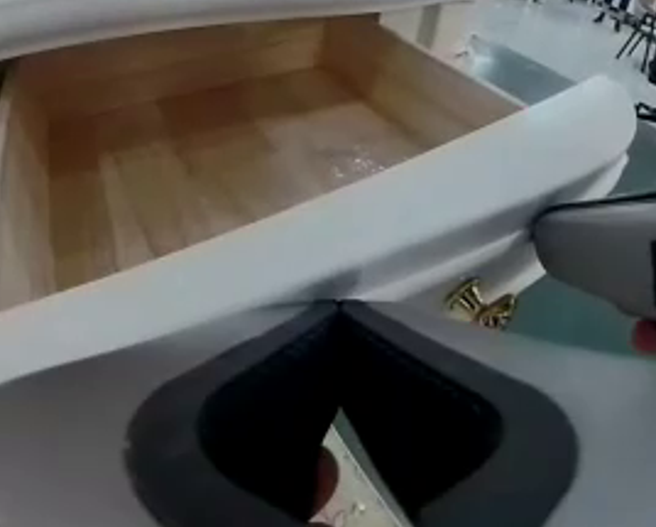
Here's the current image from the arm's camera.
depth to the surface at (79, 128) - 0.264 metres
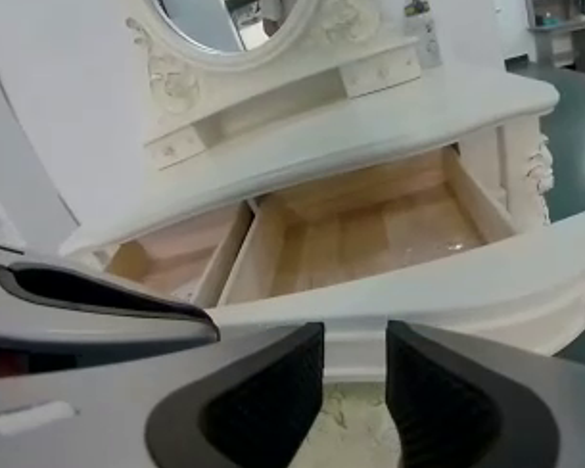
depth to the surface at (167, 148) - 0.718 metres
